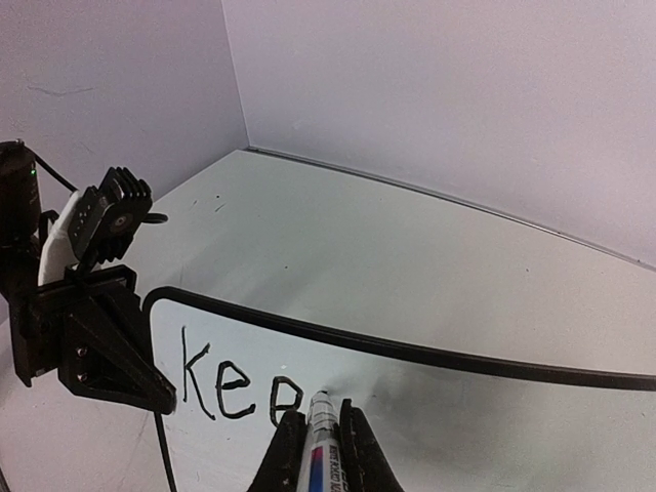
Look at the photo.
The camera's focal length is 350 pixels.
How far back from the lens is point 524,451 in cm? Reply in plain English.
Depth: 11.1cm.
Which object lies further away from the lens, point 181,70 or point 478,378? Reply in plain English.
Probably point 181,70.
what is distance between point 181,70 and point 249,391
Answer in cm. Reply in plain English.
I get 66.1cm.
Please verify whether the lens is less than 20cm from point 249,391. True or false?
true
Quick one: depth of point 545,477 in cm? Reply in plain English.
Looks like 10.9cm.
Which is further off, point 302,325 or point 254,72? Reply in plain English.
Point 254,72 is the more distant one.
Kindly provide the distance between point 478,378 and point 302,325. Answer in cm. Reply in plain English.
Estimated: 7.0cm.
